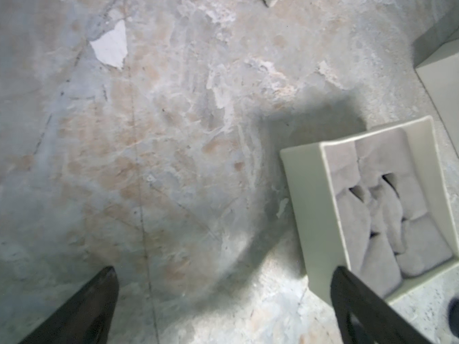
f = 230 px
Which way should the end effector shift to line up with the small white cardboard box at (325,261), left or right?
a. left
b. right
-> b
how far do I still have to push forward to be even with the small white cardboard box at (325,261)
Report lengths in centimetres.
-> 1.0 centimetres
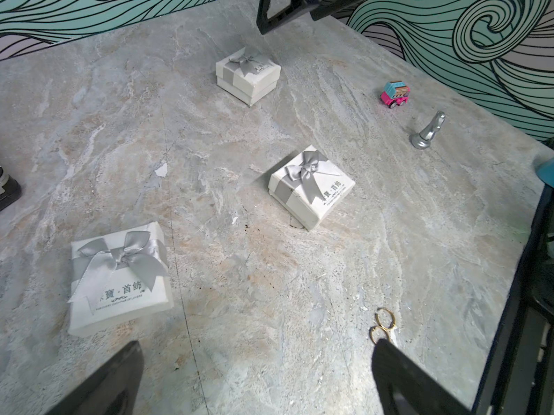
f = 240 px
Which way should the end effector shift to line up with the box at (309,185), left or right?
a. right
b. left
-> a
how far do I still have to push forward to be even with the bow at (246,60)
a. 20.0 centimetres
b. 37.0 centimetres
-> b
